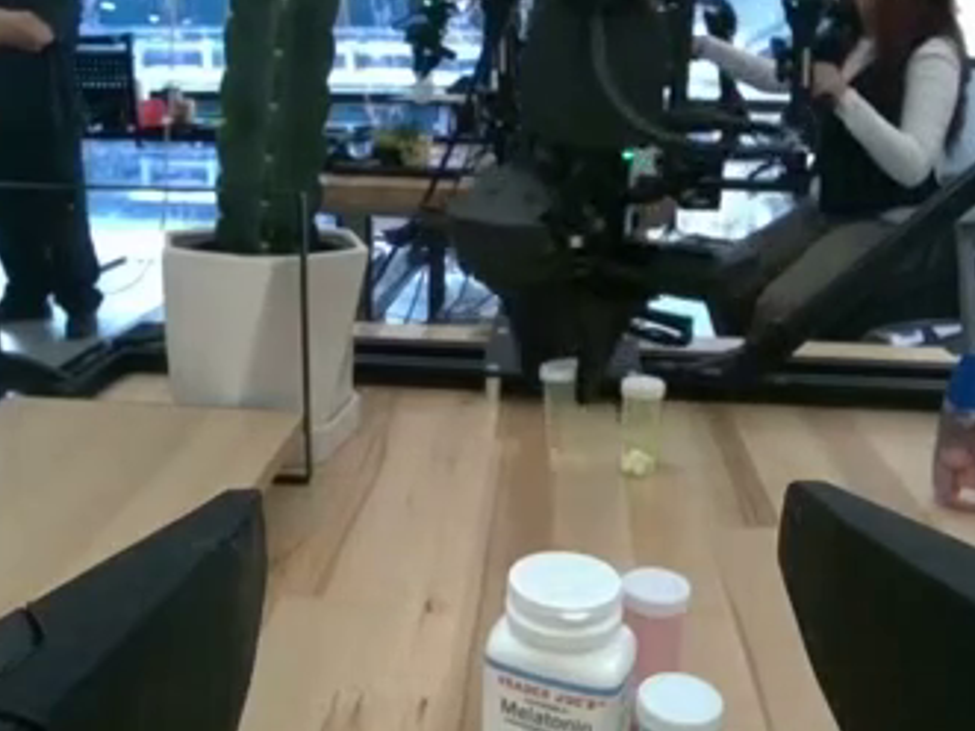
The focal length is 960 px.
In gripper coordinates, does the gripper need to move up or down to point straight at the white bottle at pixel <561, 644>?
down

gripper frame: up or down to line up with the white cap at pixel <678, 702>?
down

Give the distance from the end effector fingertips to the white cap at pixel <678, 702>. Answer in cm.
approximately 21.7 centimeters

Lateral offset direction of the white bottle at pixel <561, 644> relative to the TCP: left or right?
right

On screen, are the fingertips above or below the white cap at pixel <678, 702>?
above

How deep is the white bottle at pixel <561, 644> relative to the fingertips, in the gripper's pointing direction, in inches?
approximately 6.5 inches

